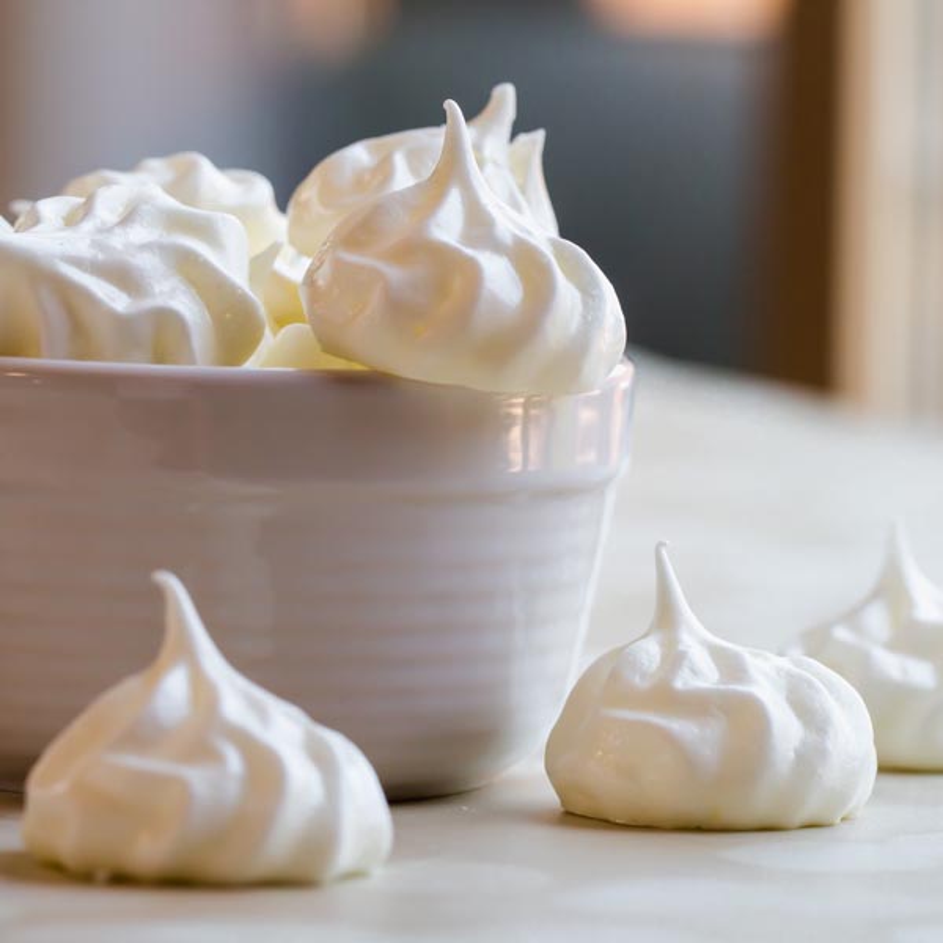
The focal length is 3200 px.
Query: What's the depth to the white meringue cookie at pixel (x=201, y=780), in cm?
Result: Approximately 34.5 cm.
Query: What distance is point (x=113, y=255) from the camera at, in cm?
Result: Depth: 38.9 cm.
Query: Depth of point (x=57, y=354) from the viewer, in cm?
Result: I'd say 38.5 cm.
